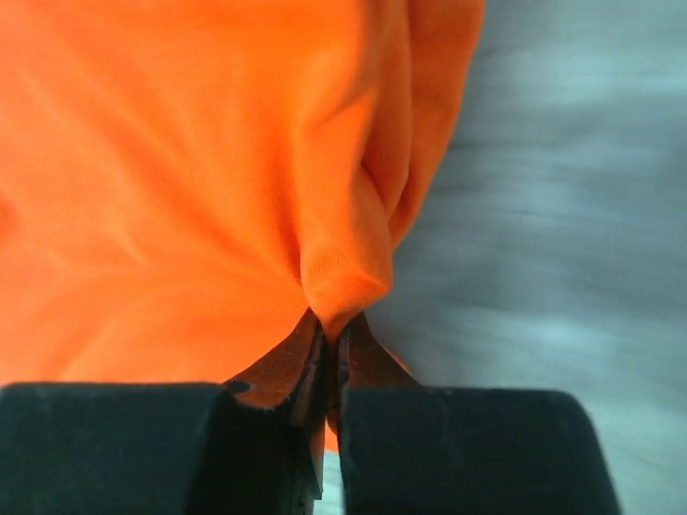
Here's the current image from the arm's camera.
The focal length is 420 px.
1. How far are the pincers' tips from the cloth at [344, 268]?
34 millimeters.
